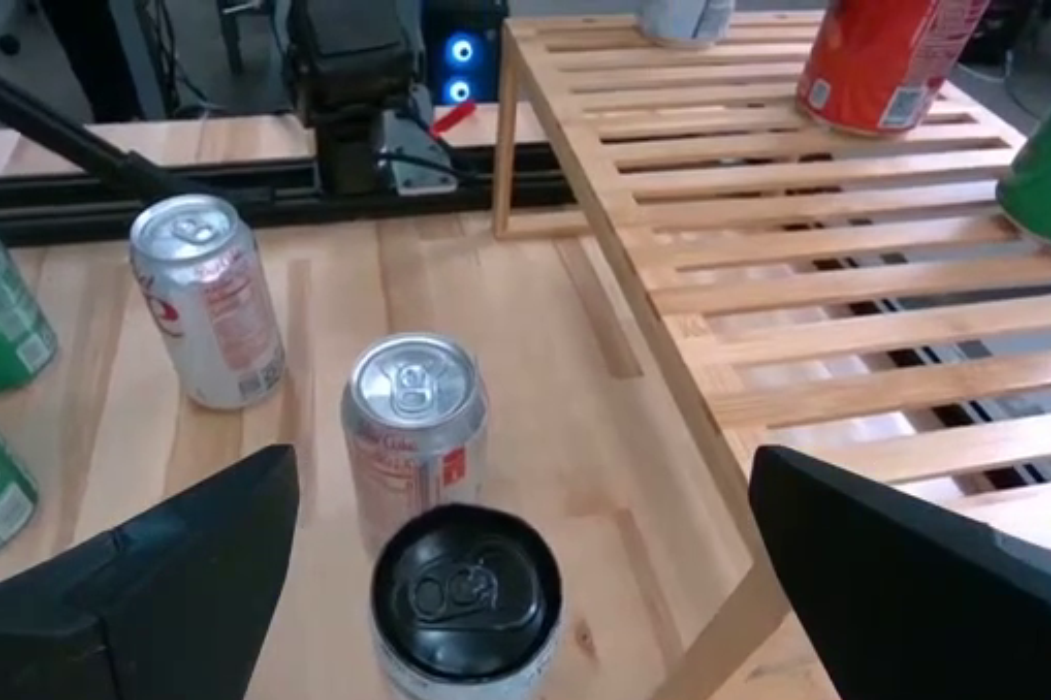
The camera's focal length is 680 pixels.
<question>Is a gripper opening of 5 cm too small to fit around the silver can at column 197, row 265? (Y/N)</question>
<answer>Y</answer>
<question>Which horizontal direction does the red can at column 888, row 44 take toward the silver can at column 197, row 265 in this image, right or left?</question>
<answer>Left</answer>
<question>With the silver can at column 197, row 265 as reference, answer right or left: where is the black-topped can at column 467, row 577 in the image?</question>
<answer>Right</answer>
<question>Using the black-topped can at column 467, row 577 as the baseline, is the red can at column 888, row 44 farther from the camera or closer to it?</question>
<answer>Farther</answer>
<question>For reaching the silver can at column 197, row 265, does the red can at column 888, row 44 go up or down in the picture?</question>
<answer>Down</answer>
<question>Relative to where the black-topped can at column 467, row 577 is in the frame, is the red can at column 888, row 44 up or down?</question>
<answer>Up</answer>
